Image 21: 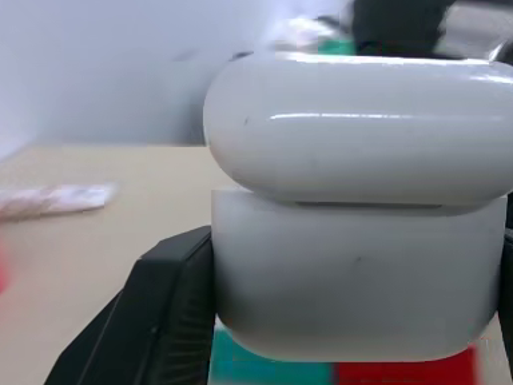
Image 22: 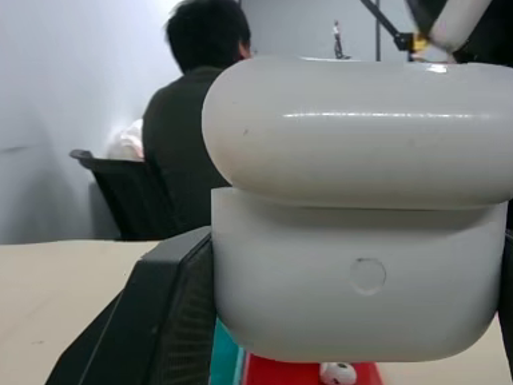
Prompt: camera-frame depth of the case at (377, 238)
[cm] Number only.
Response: 8.4

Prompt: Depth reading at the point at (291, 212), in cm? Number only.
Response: 8.6

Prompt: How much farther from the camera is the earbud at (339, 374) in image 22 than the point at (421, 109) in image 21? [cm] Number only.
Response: 23.5

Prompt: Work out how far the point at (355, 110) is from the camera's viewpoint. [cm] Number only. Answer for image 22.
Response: 7.6

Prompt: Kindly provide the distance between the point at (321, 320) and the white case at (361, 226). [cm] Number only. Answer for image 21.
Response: 1.8

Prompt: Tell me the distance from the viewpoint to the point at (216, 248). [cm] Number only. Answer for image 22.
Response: 9.3

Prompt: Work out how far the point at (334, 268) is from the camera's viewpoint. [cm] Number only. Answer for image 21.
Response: 8.5

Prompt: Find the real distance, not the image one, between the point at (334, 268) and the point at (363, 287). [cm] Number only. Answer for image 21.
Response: 0.6

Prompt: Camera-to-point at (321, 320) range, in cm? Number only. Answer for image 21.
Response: 8.8

